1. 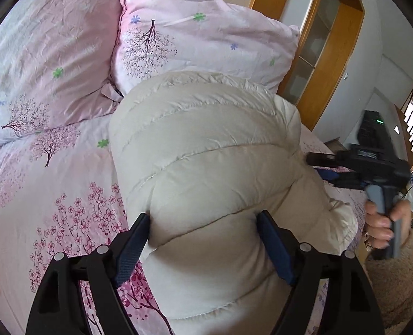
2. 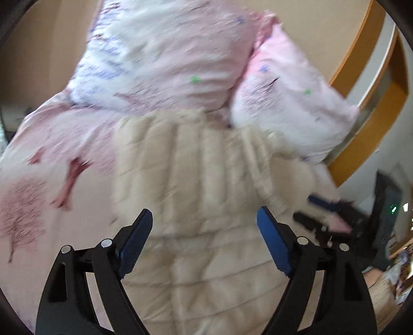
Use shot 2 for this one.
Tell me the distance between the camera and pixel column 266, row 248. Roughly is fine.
about 22 centimetres

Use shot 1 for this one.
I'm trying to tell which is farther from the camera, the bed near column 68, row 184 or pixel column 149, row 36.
pixel column 149, row 36

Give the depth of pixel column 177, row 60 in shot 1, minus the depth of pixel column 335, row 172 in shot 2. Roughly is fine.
-116 centimetres

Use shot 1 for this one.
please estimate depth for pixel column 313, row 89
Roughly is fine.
about 139 centimetres

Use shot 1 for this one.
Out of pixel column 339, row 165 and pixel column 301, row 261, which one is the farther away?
pixel column 339, row 165

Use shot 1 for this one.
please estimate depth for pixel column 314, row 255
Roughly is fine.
about 6 centimetres

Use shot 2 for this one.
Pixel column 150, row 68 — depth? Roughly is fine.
about 28 centimetres

